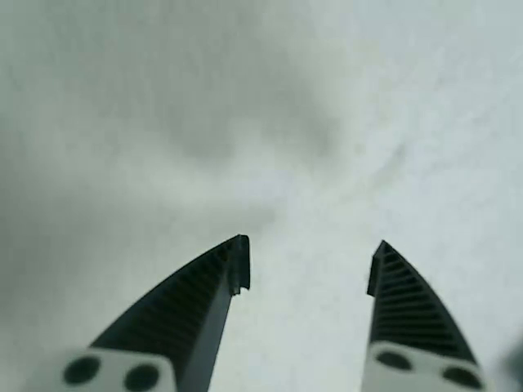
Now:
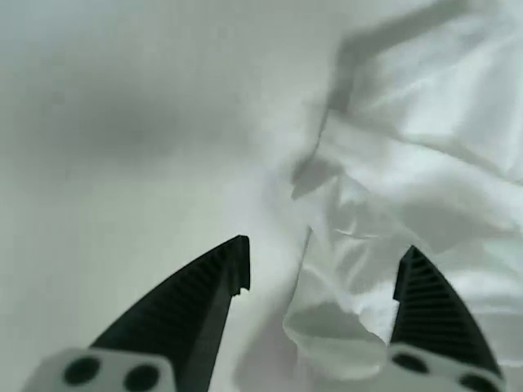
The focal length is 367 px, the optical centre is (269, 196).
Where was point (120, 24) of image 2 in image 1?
out of view
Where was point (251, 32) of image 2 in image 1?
out of view
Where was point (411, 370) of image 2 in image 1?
on the gripper
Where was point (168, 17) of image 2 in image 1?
out of view
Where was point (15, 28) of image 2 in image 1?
out of view
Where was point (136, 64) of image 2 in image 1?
out of view
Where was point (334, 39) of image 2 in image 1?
out of view
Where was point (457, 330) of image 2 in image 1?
on the gripper
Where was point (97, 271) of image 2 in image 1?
[0, 96]
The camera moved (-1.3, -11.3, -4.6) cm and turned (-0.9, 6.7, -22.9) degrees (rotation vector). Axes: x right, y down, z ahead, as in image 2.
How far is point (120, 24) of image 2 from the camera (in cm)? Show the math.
Same point in image 1: out of view, so can't triangulate
Depth by eye ~ 14.6 cm
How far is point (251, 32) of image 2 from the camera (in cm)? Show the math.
Same point in image 1: out of view, so can't triangulate
Depth by eye ~ 15.1 cm
